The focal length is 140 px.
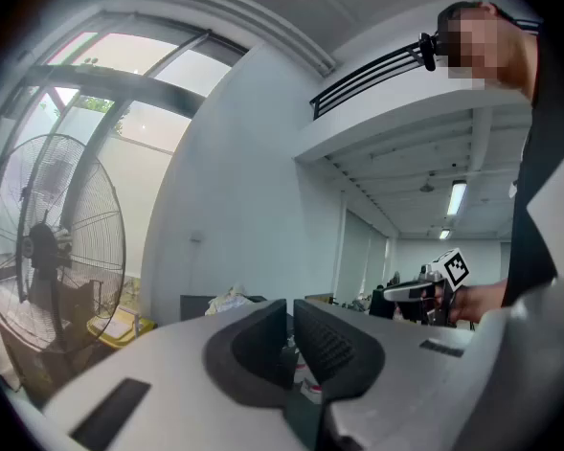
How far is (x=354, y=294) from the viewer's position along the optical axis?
3.072 m

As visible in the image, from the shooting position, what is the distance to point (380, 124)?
3.156 feet

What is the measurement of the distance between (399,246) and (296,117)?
5211mm

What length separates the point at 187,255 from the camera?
101.4 centimetres

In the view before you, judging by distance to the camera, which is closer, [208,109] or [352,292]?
[208,109]

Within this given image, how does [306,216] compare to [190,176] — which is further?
[306,216]

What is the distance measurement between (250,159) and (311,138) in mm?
783

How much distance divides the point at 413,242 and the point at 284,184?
5130 mm

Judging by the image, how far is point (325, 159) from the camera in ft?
6.598

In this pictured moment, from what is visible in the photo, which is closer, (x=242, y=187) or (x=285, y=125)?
(x=242, y=187)

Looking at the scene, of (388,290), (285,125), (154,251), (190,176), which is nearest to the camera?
(388,290)

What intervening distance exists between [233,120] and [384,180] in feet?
8.146

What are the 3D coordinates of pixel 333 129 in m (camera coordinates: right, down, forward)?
(0.528, -1.002, 1.297)

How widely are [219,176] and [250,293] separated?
3.696 ft

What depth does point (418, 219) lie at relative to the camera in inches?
126.27

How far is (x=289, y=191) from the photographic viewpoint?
1.678 meters

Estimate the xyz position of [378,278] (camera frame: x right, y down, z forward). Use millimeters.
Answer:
(3212, 1746, 4063)

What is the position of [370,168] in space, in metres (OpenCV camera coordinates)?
(1.378, -0.918, 1.974)

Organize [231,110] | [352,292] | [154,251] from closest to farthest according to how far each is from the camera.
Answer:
[154,251] → [231,110] → [352,292]

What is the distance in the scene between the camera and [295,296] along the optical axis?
164.2 centimetres

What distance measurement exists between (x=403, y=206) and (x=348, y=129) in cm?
288.6

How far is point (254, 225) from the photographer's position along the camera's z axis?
138.5 cm

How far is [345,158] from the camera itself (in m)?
1.926
